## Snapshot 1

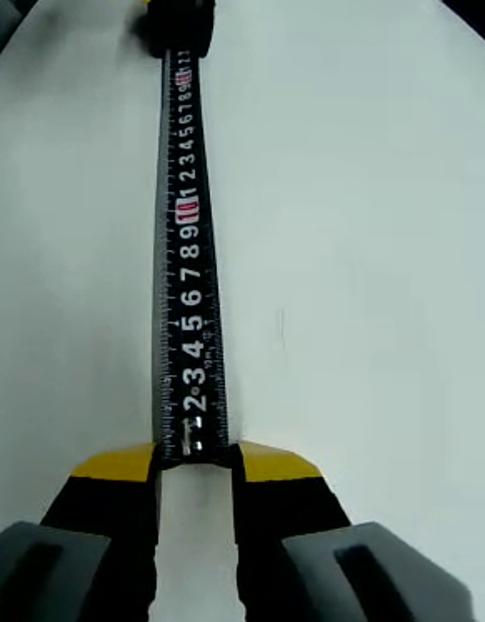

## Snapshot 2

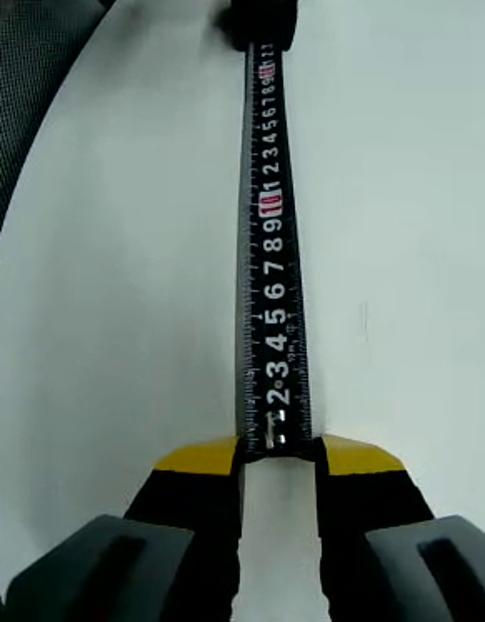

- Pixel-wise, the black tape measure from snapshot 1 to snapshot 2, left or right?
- right
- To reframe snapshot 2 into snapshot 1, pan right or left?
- right
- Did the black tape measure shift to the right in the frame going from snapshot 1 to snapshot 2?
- yes
